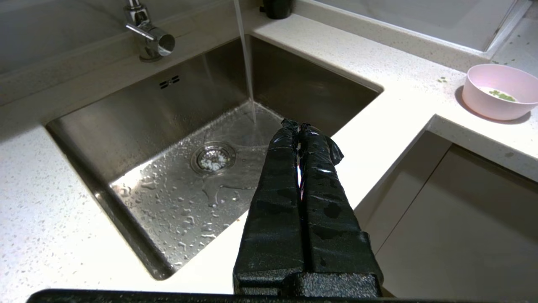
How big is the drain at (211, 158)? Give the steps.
Physical size ≈ 11.1 cm
Endpoints: (191, 158), (235, 158)
Size in pixels = 235 − 191 = 44 px
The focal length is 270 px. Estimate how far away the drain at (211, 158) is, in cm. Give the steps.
Depth = focal length × physical size / size in pixels = 270 × 11.1 / 44 = 68.1 cm
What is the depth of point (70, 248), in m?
0.322
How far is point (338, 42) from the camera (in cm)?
65.2
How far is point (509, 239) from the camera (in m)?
0.523
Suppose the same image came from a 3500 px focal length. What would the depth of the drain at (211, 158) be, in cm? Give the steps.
Depth = focal length × physical size / size in pixels = 3500 × 11.1 / 44 = 883.0 cm
